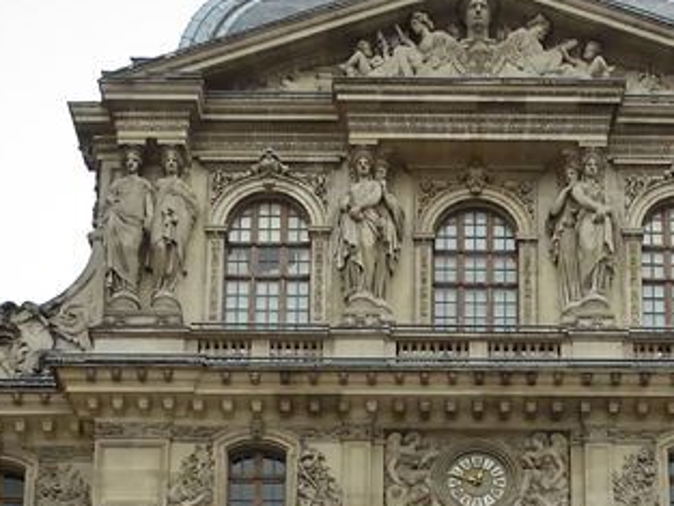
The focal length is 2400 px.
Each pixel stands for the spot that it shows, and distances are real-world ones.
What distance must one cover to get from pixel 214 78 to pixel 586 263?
25.7ft

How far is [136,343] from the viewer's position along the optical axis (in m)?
41.7

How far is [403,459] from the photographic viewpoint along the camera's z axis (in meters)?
41.0

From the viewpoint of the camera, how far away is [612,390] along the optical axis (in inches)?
1600

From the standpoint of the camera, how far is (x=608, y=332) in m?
41.5

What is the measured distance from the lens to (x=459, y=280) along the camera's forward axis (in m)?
43.5

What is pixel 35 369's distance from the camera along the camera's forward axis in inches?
1676

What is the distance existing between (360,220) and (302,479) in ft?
16.4

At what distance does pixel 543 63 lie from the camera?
44.5 meters

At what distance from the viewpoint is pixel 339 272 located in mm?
42914

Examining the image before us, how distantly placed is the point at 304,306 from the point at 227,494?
414 centimetres

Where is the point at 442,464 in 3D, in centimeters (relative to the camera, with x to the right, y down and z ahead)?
(180, 361, 4094)

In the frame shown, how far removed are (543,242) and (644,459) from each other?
193 inches

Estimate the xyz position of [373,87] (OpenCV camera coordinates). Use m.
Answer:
(0.66, -3.00, 43.49)

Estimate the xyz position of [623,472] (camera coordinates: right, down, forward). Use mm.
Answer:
(4866, 3737, 40607)

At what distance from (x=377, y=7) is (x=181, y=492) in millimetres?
10085

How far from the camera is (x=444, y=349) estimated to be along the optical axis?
41566 mm

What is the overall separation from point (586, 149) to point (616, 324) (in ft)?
11.3
